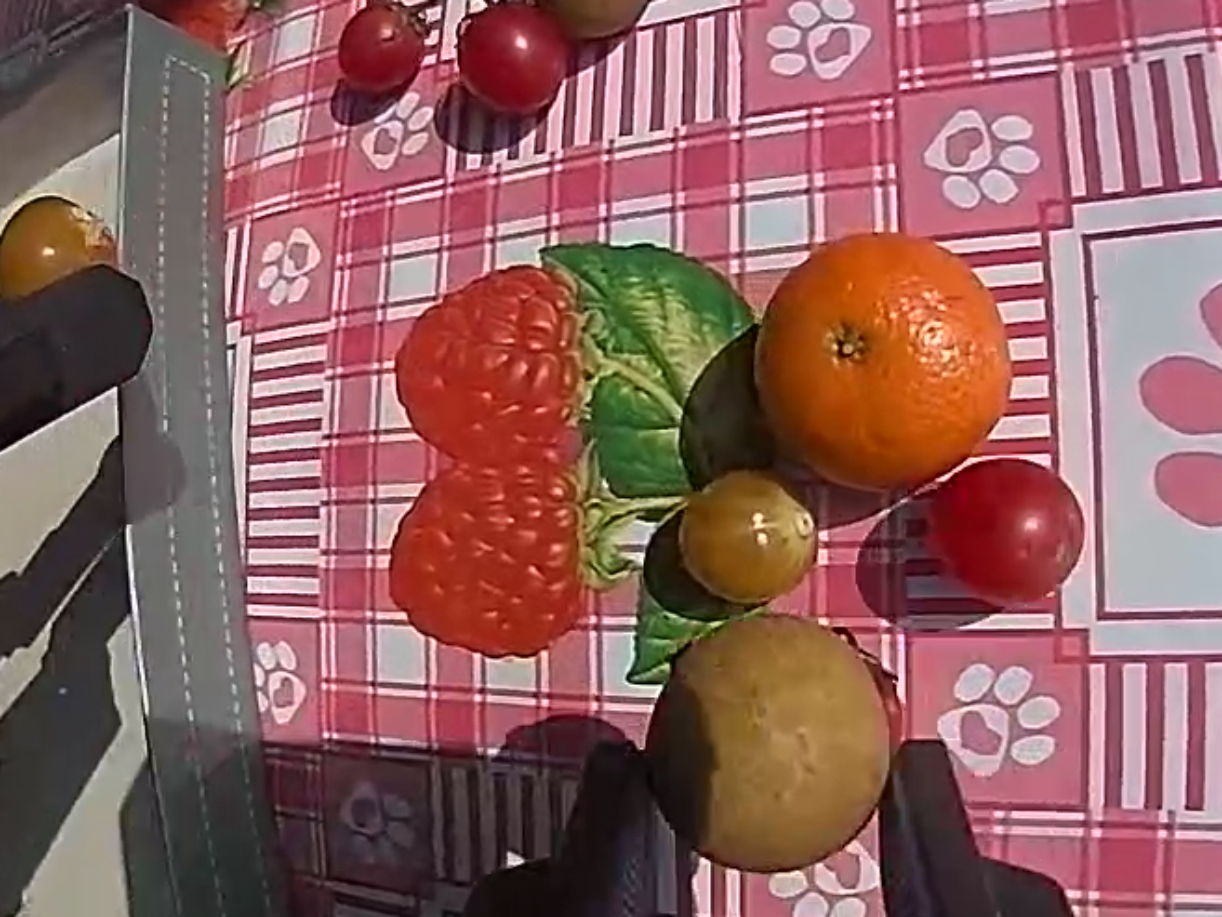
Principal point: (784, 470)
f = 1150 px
Please provide the camera-relative position of the mandarin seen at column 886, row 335 as an (x, y, z) triple in meters, using the convention x right, y up, z backward. Answer: (0.018, 0.022, -0.160)
